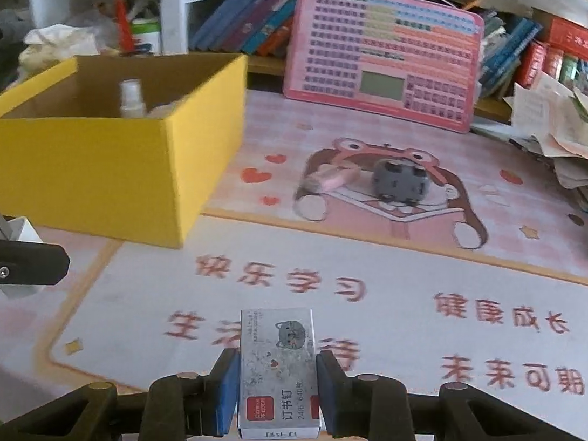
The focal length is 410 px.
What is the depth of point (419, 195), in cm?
40.2
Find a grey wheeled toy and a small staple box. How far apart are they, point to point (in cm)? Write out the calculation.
Grey wheeled toy: at (398, 182), depth ≈ 39.7 cm
Small staple box: at (277, 368), depth ≈ 13.8 cm
Offset in the image plane ≈ 17.5 cm
Depth offset = 39.7 - 13.8 = 25.9 cm
Total distance = √(offset in the image plane² + depth offset²) = √(17.5² + 25.9²) = 31.3 cm
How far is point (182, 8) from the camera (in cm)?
58.9
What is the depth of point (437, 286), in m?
0.322
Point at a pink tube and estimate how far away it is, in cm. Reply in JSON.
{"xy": [326, 177], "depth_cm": 41.0}
